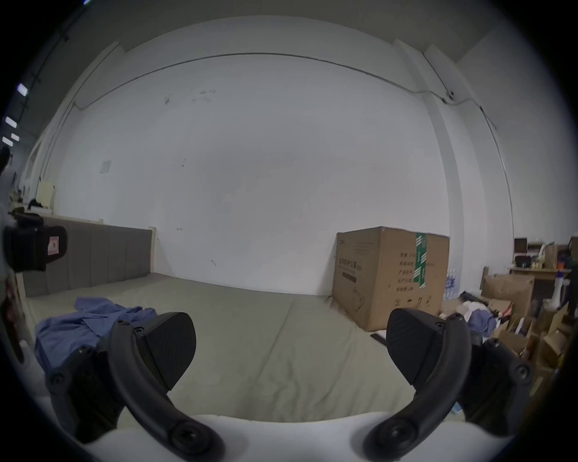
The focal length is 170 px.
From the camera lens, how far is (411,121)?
1411 mm

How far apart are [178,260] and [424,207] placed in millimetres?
2304

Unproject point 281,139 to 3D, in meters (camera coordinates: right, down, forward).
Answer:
(-0.066, -0.778, 1.314)

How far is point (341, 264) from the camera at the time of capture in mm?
1135

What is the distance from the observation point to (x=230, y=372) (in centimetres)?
34.3

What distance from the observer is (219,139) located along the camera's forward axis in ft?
4.20

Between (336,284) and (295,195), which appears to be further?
(295,195)

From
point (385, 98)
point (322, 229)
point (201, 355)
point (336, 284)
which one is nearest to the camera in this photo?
point (201, 355)

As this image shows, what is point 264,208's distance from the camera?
1274 mm

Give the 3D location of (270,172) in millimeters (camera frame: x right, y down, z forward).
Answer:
(-147, -461, 1292)

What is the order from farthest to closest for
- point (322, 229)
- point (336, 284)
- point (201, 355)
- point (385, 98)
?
point (385, 98)
point (322, 229)
point (336, 284)
point (201, 355)

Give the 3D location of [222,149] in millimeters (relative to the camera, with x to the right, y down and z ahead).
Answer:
(-566, -694, 1278)

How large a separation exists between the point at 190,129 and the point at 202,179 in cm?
58.7

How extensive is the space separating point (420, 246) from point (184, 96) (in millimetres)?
2473

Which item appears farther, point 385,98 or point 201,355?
point 385,98

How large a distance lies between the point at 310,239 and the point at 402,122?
170.9 centimetres

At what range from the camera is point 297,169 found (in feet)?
4.29

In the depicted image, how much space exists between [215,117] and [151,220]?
1.12 metres

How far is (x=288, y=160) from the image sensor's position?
4.286ft

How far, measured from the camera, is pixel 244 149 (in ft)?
4.23

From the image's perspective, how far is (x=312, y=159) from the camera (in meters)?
1.32

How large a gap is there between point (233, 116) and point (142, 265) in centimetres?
150.0

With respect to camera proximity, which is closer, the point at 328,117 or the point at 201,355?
the point at 201,355
